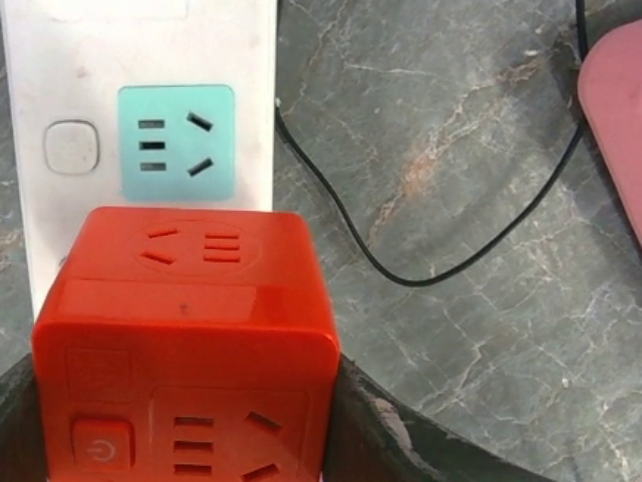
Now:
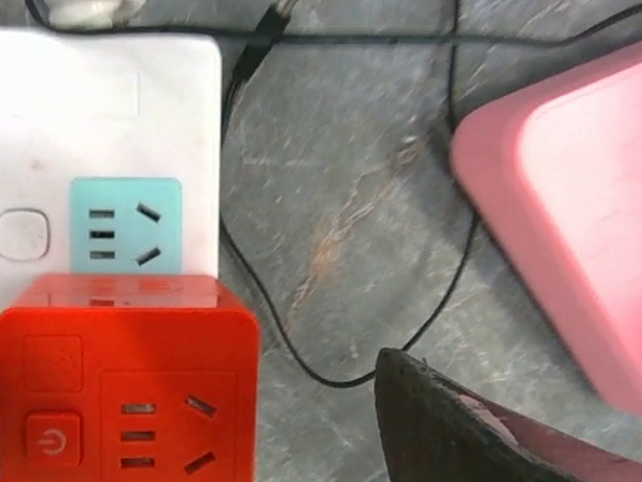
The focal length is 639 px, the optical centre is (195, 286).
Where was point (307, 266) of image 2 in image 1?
[396, 183]
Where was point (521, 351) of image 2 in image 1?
[608, 290]
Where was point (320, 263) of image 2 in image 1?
[411, 181]
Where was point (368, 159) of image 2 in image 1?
[481, 73]
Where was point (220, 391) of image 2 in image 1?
moved
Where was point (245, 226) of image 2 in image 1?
[337, 135]
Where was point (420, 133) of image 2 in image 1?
[544, 47]
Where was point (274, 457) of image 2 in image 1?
hidden
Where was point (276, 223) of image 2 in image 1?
[370, 135]
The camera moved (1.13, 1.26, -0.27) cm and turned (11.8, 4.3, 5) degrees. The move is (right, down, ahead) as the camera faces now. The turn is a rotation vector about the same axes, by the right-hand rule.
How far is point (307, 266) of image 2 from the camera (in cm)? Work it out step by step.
In image 1: (396, 183)
Lens distortion: small
Corrected for the turn = (396, 183) rotated by (-11.8, -4.3, -5) degrees = (338, 302)
Parallax in y = 302 − 266 = 36 px
Pixels from centre = 302 − 286 = 16 px
Depth = (focal length × move down − pixels from centre × move ahead) / parallax = (639 × 1.26 − 16 × (-0.27)) / 36 = (805.14 − (-4.32)) / 36 = 809.46 / 36 = 22.5 cm
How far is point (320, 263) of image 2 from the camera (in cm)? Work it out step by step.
In image 1: (411, 181)
Lens distortion: small
Corrected for the turn = (411, 181) rotated by (-11.8, -4.3, -5) degrees = (352, 299)
Parallax in y = 299 − 263 = 36 px
Pixels from centre = 299 − 286 = 13 px
Depth = (focal length × move down − pixels from centre × move ahead) / parallax = (639 × 1.26 − 13 × (-0.27)) / 36 = (805.14 − (-3.51)) / 36 = 808.65 / 36 = 22.5 cm
